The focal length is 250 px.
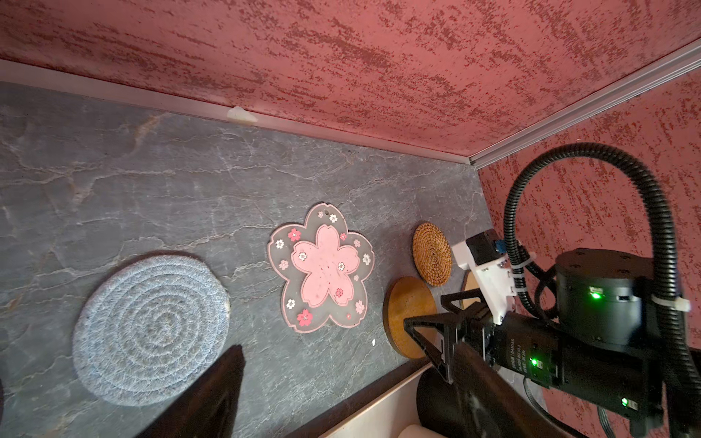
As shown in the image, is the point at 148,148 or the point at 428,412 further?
the point at 428,412

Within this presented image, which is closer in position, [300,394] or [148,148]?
[148,148]

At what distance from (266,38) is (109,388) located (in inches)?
11.92

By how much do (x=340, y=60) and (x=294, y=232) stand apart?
0.20 metres

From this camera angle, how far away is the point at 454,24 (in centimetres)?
26.6

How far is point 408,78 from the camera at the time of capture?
0.33 metres

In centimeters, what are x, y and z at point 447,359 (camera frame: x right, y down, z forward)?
(10.6, 14.3, 26.3)

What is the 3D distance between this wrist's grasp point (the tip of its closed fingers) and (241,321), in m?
0.19

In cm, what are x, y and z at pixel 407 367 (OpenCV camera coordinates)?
(8.6, 20.2, 35.2)

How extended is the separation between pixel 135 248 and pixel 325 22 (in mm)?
260

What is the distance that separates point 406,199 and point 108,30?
0.41 meters

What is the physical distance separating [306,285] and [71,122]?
0.26 m

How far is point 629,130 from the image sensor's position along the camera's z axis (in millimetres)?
482

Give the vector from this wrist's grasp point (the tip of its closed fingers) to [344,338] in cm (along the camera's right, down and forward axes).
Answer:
(-0.4, 9.1, 21.1)

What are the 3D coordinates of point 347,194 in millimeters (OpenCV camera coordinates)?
(0, -32, 372)

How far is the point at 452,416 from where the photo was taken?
29.9 centimetres

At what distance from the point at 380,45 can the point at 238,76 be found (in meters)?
0.16

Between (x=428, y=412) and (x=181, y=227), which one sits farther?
(x=428, y=412)

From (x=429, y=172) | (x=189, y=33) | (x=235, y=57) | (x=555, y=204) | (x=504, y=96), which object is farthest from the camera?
(x=555, y=204)

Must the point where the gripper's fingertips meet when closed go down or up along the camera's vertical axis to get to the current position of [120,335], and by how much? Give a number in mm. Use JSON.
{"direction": "down", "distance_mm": 36}

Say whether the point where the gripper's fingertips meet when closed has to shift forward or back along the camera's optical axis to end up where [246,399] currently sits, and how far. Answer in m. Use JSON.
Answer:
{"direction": "forward", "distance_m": 0.137}

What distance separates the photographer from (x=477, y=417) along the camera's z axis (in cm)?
8.0

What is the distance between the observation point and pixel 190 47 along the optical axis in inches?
9.21

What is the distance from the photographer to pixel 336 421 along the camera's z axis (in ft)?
0.90

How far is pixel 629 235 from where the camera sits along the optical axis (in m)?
0.49

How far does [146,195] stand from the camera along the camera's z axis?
0.751 ft

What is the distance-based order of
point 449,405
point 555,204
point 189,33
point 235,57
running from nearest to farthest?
point 189,33 → point 235,57 → point 449,405 → point 555,204
